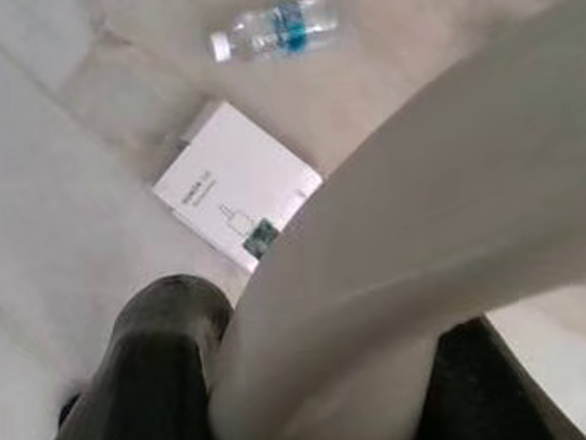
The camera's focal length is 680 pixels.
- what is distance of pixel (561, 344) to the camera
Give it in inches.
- approximately 28.3 inches
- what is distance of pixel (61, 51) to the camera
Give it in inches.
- approximately 27.5 inches
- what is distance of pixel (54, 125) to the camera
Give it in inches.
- approximately 26.8 inches
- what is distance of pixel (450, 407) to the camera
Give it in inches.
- approximately 2.5 inches
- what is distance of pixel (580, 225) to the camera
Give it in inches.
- approximately 2.6 inches
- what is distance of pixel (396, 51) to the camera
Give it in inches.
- approximately 29.1 inches
